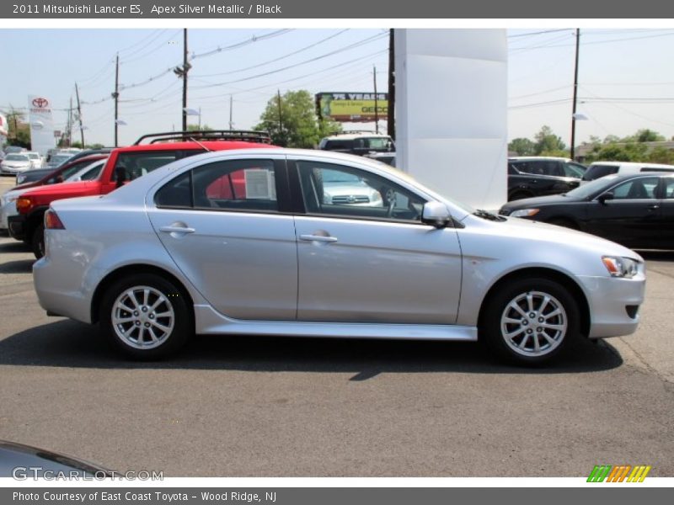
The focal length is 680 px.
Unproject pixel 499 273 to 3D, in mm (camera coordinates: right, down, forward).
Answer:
(1270, 168, 5344)

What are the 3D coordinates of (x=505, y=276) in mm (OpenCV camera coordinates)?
(1330, 190, 5398)

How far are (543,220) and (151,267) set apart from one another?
303 inches

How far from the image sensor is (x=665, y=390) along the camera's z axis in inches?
198

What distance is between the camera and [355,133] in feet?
102

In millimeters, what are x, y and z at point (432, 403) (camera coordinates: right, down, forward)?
(659, 1041, 4699)

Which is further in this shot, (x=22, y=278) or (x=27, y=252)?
(x=27, y=252)

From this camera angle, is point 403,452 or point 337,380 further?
point 337,380

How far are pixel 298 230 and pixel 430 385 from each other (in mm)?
1565

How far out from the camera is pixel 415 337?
212 inches

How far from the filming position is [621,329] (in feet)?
17.9

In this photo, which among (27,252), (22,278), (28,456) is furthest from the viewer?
(27,252)

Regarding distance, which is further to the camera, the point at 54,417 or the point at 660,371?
the point at 660,371

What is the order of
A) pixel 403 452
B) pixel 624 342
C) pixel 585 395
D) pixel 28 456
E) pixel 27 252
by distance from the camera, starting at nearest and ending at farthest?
pixel 28 456, pixel 403 452, pixel 585 395, pixel 624 342, pixel 27 252

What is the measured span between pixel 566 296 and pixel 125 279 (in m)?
3.49

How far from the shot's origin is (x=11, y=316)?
7027mm

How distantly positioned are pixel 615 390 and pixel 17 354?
4.81 m

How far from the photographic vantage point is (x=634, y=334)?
652cm

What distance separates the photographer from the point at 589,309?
17.7 feet

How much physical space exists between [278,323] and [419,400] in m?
1.37

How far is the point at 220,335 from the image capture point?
5.95 m

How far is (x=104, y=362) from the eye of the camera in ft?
18.3

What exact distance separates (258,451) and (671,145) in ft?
222
